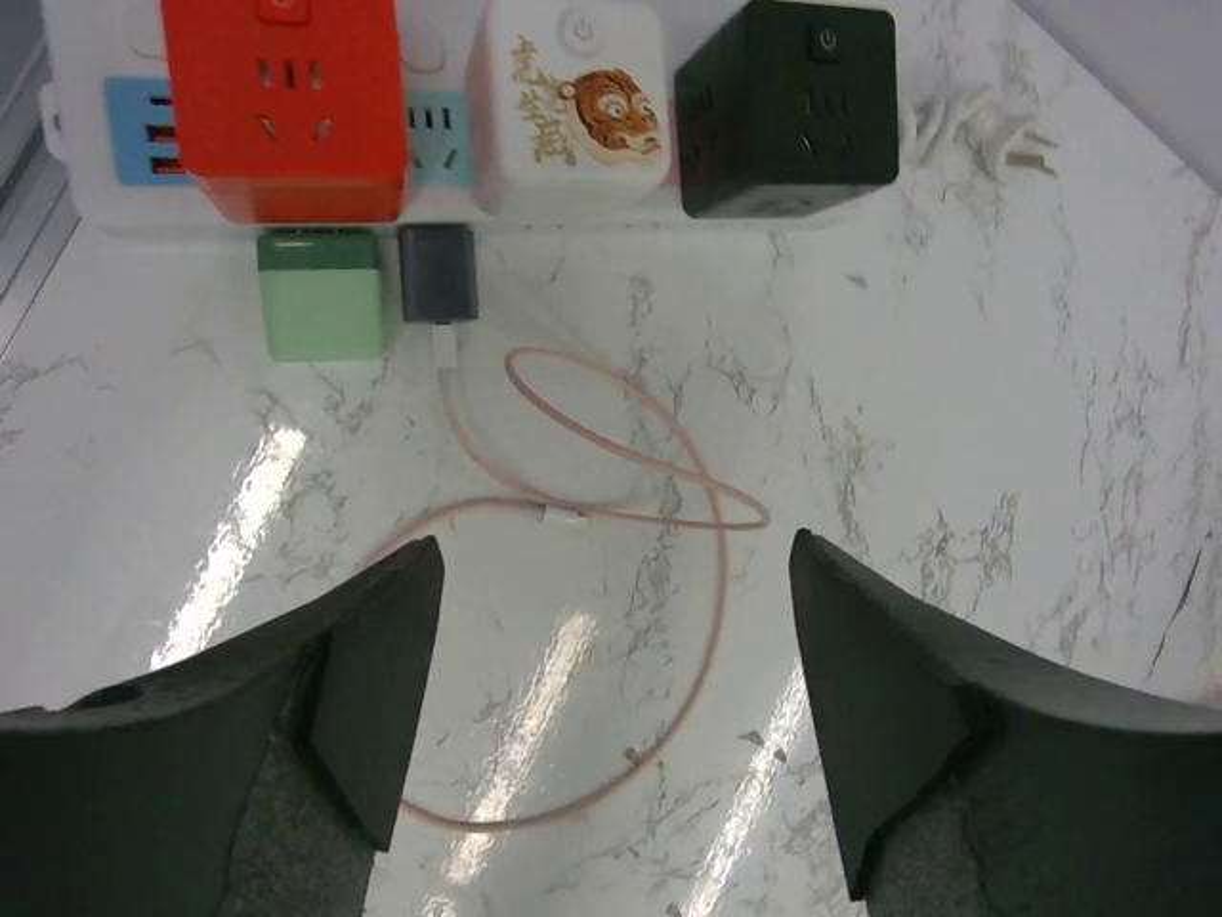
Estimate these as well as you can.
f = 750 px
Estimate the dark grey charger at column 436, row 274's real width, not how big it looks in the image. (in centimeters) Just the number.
2.7

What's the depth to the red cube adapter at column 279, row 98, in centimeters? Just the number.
19.9

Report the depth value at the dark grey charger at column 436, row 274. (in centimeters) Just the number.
27.5

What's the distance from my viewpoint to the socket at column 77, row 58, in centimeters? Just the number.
23.1

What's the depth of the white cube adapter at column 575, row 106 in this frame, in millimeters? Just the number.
223

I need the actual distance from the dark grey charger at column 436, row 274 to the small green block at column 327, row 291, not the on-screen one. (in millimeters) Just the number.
39

